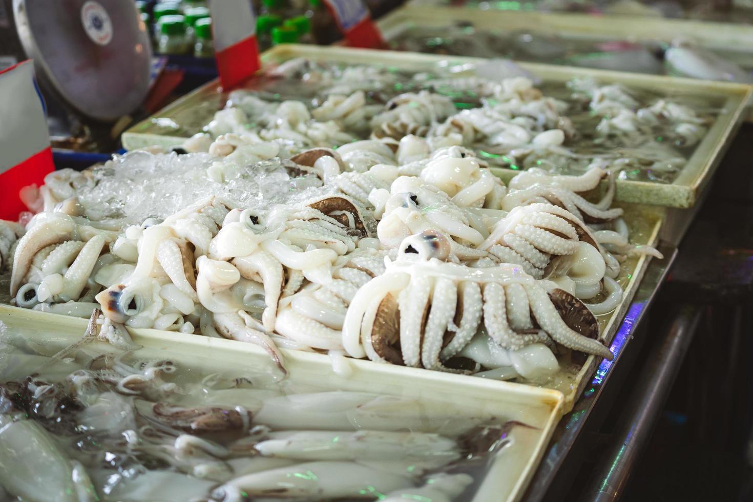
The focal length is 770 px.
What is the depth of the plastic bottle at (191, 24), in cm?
473.0
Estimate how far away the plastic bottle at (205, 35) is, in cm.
463.3
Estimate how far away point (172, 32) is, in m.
4.711
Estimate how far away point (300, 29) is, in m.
4.816
